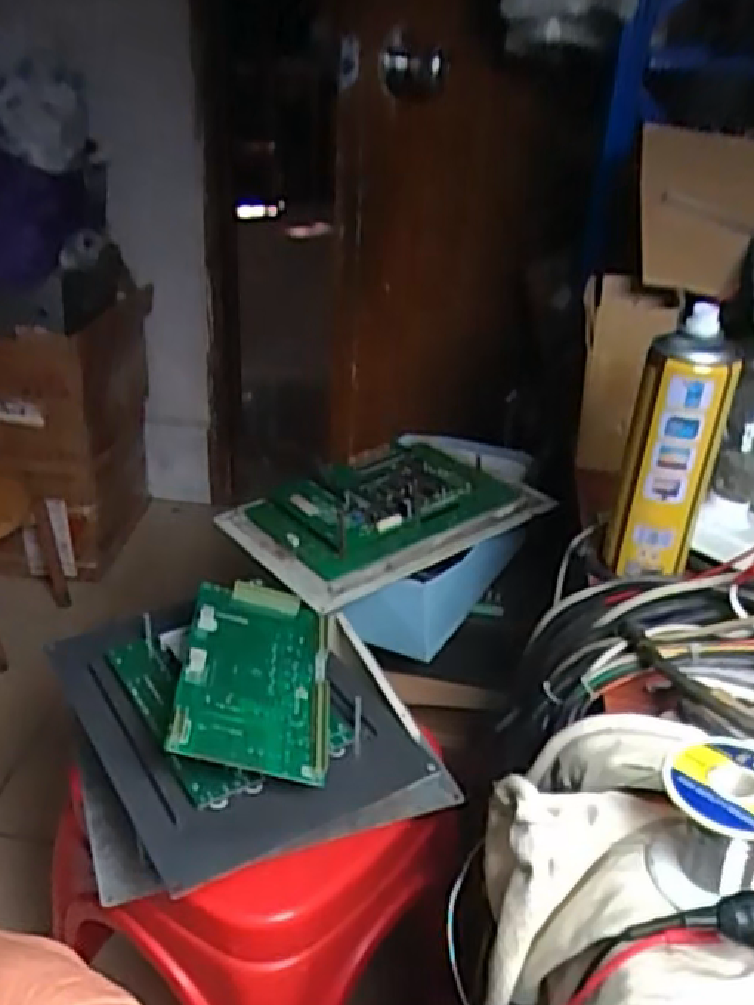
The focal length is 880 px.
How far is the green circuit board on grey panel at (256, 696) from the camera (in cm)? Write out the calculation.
Endpoints: (245, 581), (247, 772)
True size ≈ 15.8 cm
Size in the image = √((247 - 245)² + (772 - 581)²) = 191 px
Distance = focal length · true size / size in the image = 880 · 15.8 / 191 = 72.8 cm
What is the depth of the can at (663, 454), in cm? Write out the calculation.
Endpoints: (710, 300), (641, 575)
True size ≈ 21.9 cm
Size in the image = √((710 - 641)² + (575 - 300)²) = 284 px
Distance = focal length · true size / size in the image = 880 · 21.9 / 284 = 67.9 cm
